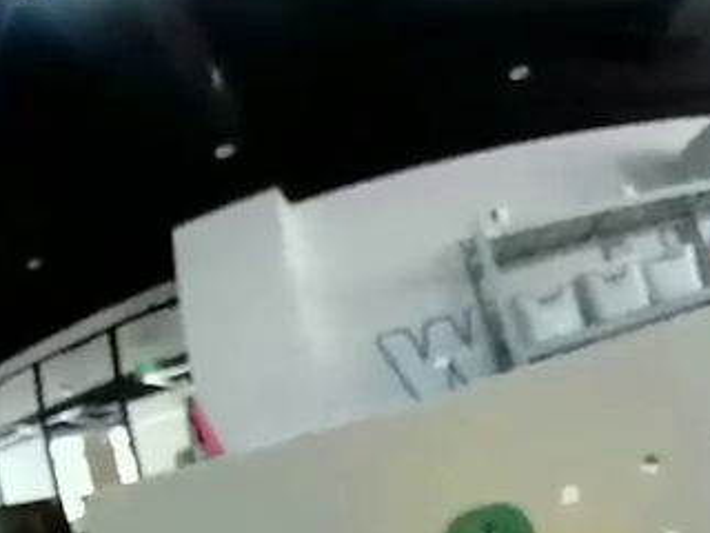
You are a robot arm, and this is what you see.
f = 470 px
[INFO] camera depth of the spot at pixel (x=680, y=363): 0.11 metres.
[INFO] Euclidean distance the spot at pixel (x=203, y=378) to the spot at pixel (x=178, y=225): 1.00 metres.
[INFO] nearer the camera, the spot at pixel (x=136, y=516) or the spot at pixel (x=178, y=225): The spot at pixel (x=136, y=516).
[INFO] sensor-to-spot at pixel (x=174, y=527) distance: 0.13 metres.
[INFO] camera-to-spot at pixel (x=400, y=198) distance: 2.76 metres.
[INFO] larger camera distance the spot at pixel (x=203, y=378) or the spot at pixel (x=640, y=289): The spot at pixel (x=203, y=378).
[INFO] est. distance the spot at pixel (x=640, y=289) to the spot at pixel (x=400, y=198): 1.45 metres.
